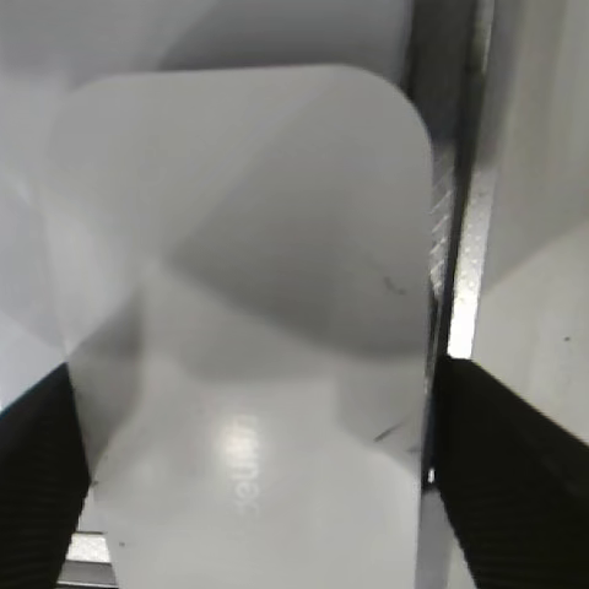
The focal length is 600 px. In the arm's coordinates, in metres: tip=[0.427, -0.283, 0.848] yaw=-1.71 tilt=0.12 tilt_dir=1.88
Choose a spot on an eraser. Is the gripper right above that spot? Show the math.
Eraser: at (242, 333)
Spot straight below the gripper: (262, 398)
Gap right in the picture ≈ -0.002 m
Gap up in the picture ≈ 0.024 m
Picture right, in the arm's axes = (cos(yaw), sin(yaw)) = (cos(-1.71), sin(-1.71)) = (-0.139, -0.990)
Picture up, in the arm's axes = (-sin(yaw), cos(yaw)) = (0.990, -0.139)
Move = gap right × picture right + gap up × picture up = -0.002 × (-0.139, -0.990) + 0.024 × (0.990, -0.139) = (0.024, -0.001) m
Goal = tip + move = (0.427, -0.283) + (0.024, -0.001) = (0.451, -0.284) m
Length of the move = √(0.024² + (-0.001)²) = 0.024 m
Lined up (within 0.02 m)? 0.024 ≥ 0.02, so no
